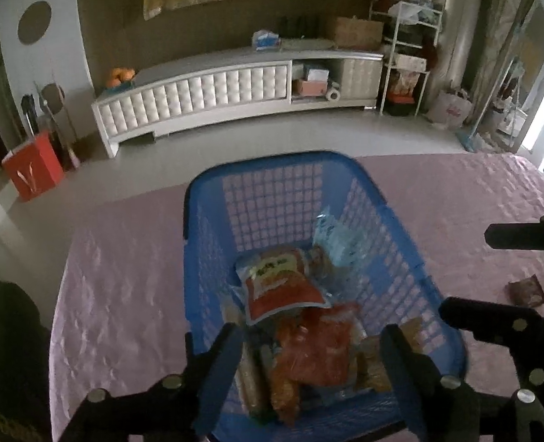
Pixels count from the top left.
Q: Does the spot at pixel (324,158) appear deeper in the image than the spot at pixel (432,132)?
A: No.
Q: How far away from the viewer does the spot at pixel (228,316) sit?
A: Around 0.24 m.
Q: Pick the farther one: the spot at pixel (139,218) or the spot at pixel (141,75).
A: The spot at pixel (141,75).
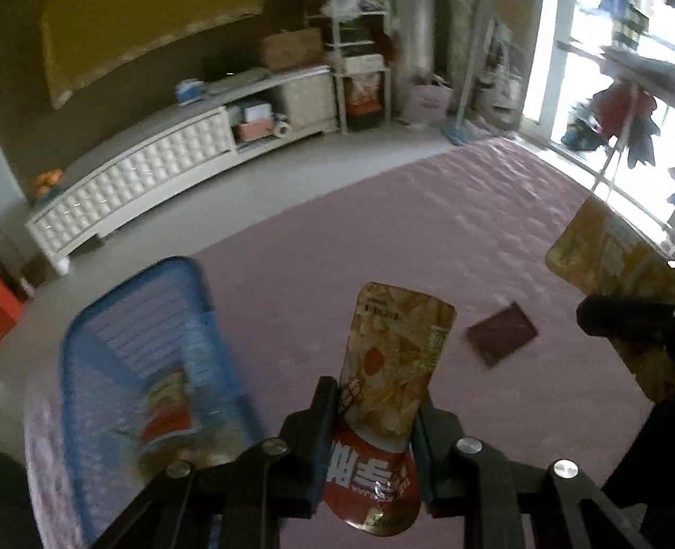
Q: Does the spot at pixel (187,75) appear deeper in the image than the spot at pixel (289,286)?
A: Yes.
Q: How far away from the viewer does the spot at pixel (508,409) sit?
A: Around 0.27 m.
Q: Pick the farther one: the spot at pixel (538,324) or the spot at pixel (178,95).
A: The spot at pixel (178,95).
